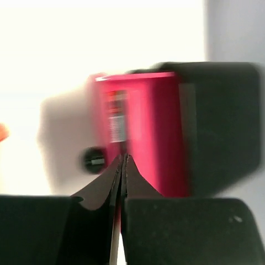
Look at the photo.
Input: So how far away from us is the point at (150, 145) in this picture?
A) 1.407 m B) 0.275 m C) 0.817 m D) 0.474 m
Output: B)
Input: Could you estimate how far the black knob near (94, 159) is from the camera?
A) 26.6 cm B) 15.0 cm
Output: A)
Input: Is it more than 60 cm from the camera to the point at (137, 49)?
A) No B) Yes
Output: A)
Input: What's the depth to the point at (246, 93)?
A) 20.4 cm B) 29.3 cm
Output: B)
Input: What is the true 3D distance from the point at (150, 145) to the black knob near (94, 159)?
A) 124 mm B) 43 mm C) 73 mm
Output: C)
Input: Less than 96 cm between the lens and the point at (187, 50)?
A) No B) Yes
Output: B)
